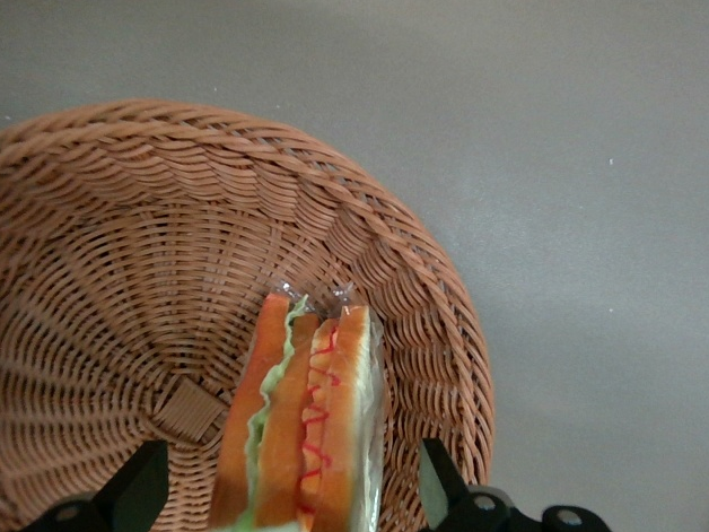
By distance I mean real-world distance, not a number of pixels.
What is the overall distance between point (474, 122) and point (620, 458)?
23.0cm

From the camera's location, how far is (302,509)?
4.82 inches

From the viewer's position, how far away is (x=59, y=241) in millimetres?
210

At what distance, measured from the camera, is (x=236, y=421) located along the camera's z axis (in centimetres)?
15.1

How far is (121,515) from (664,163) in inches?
12.22

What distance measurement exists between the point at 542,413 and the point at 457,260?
4.38 inches

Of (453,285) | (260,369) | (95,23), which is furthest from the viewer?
(95,23)

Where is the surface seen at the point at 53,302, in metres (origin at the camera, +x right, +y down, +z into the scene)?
(-0.148, 0.018, 0.213)

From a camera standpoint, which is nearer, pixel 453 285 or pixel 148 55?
pixel 453 285

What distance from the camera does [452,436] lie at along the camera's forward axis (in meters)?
0.213

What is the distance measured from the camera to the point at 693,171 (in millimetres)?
261

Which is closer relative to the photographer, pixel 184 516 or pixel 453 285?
pixel 453 285

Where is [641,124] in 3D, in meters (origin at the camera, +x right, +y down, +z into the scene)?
(0.167, -0.082, 0.254)

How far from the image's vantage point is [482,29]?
0.238 m

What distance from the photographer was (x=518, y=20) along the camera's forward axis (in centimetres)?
24.0

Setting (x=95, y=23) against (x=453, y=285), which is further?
(x=95, y=23)

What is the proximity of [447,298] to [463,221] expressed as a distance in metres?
0.071

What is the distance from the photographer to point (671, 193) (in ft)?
0.855

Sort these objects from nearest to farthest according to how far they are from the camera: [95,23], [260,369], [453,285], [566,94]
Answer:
1. [260,369]
2. [453,285]
3. [95,23]
4. [566,94]

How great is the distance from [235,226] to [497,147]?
5.90 inches

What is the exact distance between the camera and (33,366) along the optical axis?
0.716 feet

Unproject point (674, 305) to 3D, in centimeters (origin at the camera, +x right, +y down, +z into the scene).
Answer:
(19.8, 2.5, 26.9)
